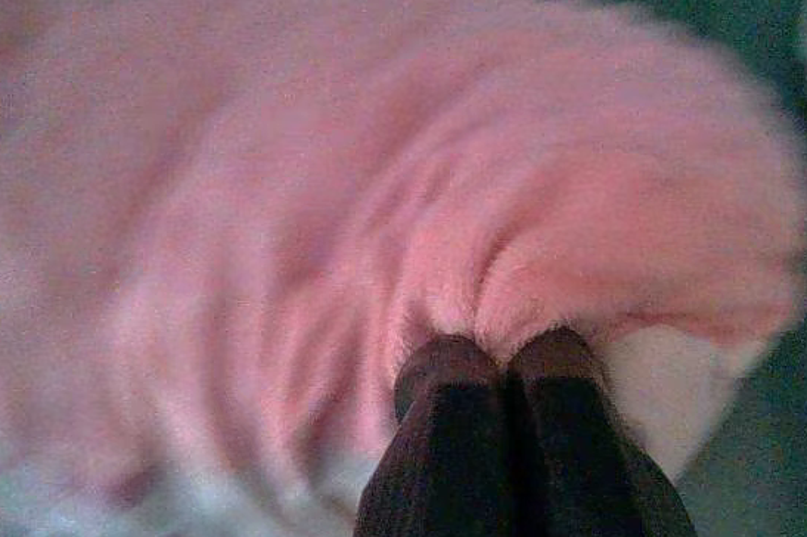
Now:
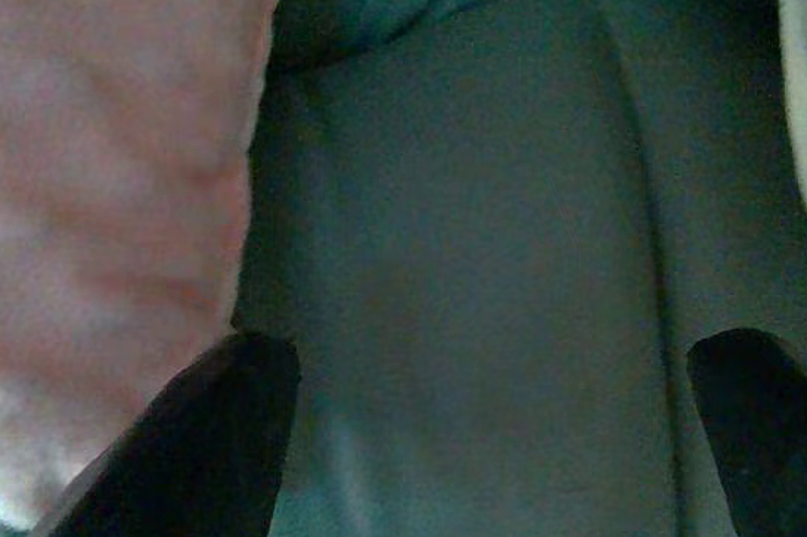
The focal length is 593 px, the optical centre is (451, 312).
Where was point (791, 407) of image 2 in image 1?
on the gripper
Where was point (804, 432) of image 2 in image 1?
on the gripper
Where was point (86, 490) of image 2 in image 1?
on the gripper
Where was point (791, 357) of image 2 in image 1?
on the gripper
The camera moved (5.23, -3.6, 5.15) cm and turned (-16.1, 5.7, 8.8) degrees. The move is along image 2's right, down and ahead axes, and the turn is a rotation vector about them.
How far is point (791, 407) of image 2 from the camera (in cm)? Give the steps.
Same point in image 1: it moves with the camera, so can't triangulate
Estimated depth ≈ 7.4 cm
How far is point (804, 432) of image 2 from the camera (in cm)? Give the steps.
Same point in image 1: it moves with the camera, so can't triangulate
Estimated depth ≈ 7.0 cm
